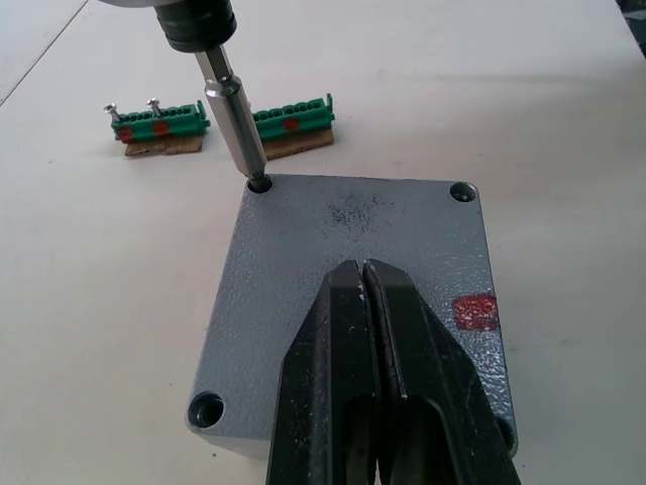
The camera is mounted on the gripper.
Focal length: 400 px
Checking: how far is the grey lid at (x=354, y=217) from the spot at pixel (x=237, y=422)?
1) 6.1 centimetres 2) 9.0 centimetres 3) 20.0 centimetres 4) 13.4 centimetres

1) 6.1 centimetres

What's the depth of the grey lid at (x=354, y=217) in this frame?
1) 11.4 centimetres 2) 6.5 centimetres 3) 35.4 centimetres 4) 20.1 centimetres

1) 11.4 centimetres

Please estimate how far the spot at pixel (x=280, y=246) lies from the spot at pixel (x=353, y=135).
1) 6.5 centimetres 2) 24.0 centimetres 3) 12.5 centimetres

3) 12.5 centimetres

